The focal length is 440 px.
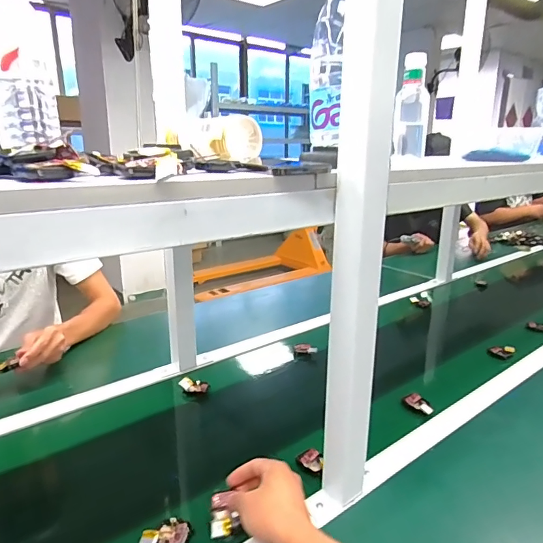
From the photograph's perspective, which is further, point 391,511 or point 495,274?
point 495,274

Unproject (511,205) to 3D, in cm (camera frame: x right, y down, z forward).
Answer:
(124.1, -34.2, 226.1)

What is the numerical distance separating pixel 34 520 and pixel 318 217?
36.96 inches

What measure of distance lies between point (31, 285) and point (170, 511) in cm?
63.3

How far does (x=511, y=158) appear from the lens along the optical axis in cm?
74.3

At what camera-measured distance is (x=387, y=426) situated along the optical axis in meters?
0.765

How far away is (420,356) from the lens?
5.375 ft

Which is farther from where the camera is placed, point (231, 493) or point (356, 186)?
point (231, 493)

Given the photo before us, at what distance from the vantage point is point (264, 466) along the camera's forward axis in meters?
0.500

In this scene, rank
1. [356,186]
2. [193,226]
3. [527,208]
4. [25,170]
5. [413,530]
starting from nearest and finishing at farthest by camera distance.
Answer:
[25,170] → [193,226] → [356,186] → [413,530] → [527,208]

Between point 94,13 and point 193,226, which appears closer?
point 193,226

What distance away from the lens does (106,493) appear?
1.057 meters

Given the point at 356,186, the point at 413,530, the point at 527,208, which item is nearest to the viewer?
the point at 356,186

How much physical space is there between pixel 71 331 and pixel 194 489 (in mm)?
432

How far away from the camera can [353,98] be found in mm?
435

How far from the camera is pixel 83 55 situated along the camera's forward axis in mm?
2482

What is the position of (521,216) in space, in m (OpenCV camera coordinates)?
(1.227, -0.270, 2.146)

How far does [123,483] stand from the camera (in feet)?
3.526

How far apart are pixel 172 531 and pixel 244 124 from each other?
53.2 centimetres

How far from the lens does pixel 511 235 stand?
174.8cm

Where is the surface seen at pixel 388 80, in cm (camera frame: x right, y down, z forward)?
(11.6, -18.9, 43.3)

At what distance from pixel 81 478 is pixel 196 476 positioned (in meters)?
0.318

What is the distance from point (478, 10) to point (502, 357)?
91.1 centimetres
